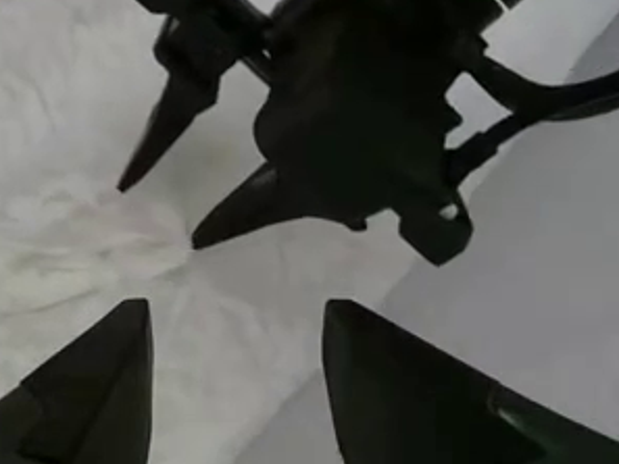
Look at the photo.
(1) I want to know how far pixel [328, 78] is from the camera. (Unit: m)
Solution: 0.199 m
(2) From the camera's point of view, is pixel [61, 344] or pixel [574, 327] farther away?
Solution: pixel [574, 327]
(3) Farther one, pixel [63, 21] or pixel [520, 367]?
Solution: pixel [520, 367]
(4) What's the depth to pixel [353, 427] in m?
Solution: 0.095 m
